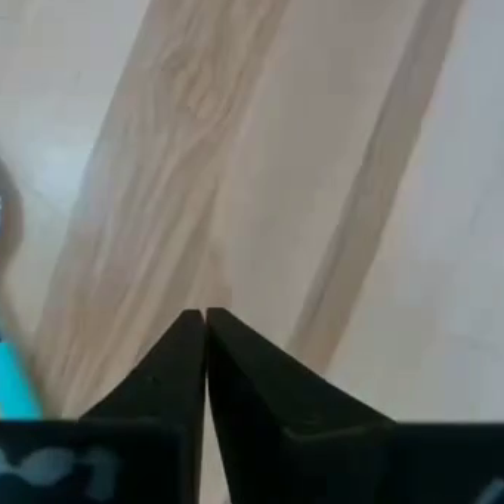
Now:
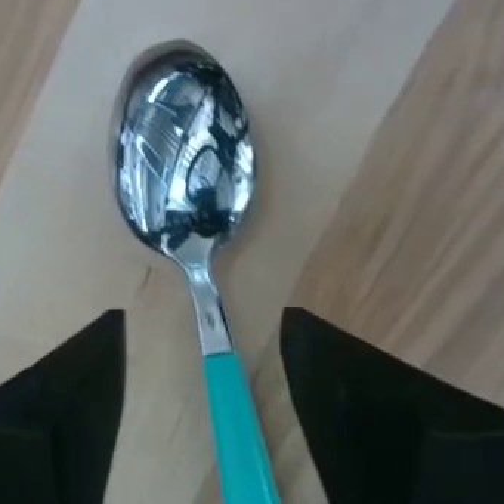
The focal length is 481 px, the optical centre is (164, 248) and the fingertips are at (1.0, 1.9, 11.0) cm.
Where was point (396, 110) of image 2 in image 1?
[97, 150]
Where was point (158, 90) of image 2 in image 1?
out of view
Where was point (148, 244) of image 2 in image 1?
out of view
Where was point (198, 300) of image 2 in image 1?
out of view
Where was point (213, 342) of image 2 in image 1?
out of view
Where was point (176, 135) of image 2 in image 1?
out of view
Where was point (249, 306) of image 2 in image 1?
[17, 306]
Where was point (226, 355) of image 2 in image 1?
out of view
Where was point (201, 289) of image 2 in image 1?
out of view
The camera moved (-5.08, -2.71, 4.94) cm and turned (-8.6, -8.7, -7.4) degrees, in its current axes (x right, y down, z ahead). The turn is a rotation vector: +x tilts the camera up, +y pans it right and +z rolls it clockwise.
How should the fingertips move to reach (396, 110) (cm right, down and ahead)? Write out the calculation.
Match in image 1: (97, 150)
Lens distortion: small
Without the rotation = (97, 150) rotated by (8.6, 8.7, 7.4) degrees = (187, 70)
Parallax in x = 187 − 396 = -209 px
Pixels from centre = 187 − 164 = 23 px
Depth = (focal length × move right − pixels from centre × move ahead) / parallax = (481 × (-5.08) − 23 × 4.94) / (-209) = (-2443.48 − 113.62) / (-209) = -2557.1 / (-209) = 12.2 cm
Right of the camera ≈ 6.0 cm
Down from the camera ≈ -3.6 cm
From the fingertips = (right, down, depth) − fingertips = (6.0, -3.6, 12.2) − (1.0, 1.9, 11.0) = (5.0, -5.5, 1.2) cm
Between the fingers? no
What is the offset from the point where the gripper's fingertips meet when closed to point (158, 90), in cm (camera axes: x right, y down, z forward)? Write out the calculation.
Match in image 1: out of view, so can't triangulate
Estimated depth ≈ 12.3 cm
Right of the camera = (x − centre x) × depth / focal length = (158 − 164) × 12.3 / 481 = -0.2 cm
Down from the camera = (y − centre y) × depth / focal length = (90 − 248) × 12.3 / 481 = -4.0 cm
From the fingertips = (right, down, depth) − fingertips = (-0.2, -4.0, 12.3) − (1.0, 1.9, 11.0) = (-1.2, -5.9, 1.3) cm
Between the fingers? no
